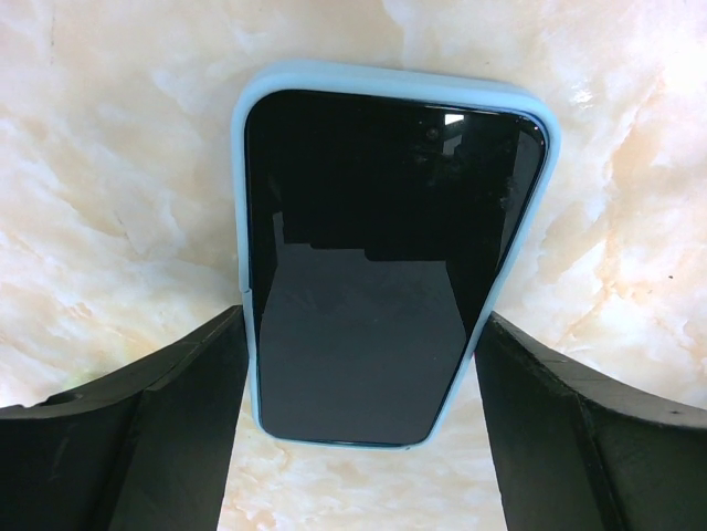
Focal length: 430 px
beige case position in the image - Not found.
depth of the phone near 381,254 - 117 millimetres.
